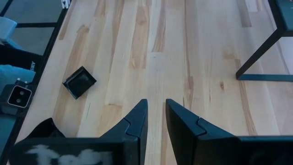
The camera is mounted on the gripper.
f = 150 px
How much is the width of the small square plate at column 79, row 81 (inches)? ~2.4 in
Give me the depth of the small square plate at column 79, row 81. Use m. ~0.356 m
